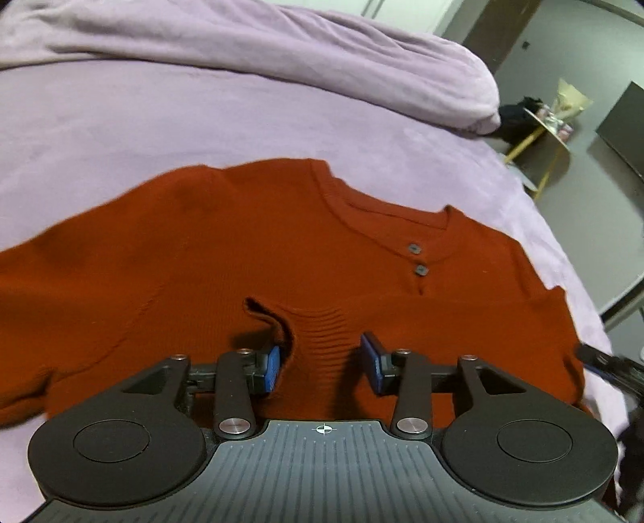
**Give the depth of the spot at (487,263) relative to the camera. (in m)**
About 0.305 meters from the camera.

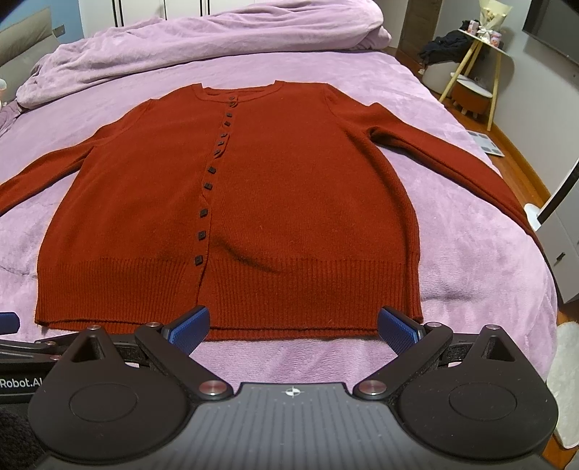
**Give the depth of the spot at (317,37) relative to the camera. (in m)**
About 0.696 meters from the camera.

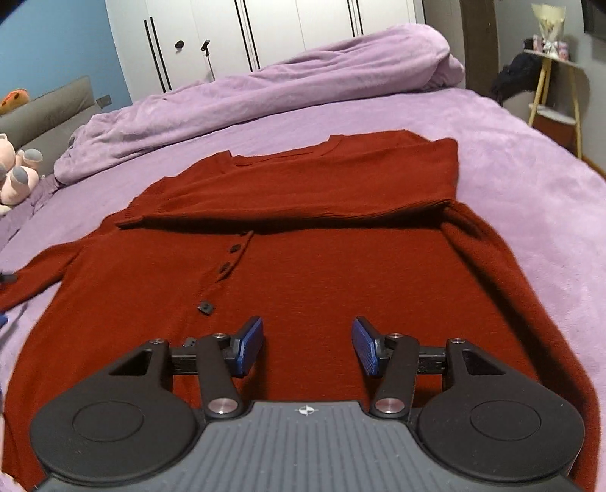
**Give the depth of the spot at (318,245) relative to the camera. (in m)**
About 0.225 meters from the camera.

